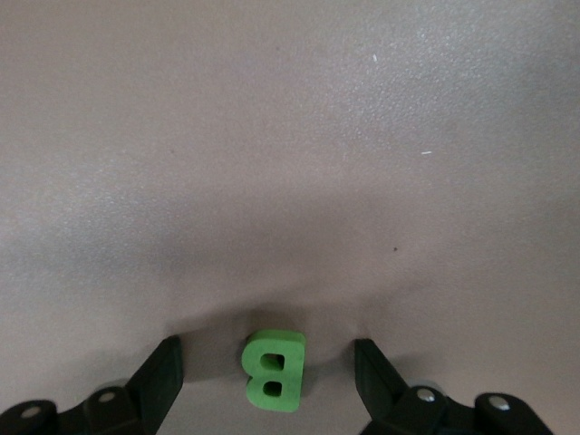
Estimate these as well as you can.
the green letter width estimate	2.4 centimetres
the green letter depth value	14.4 centimetres
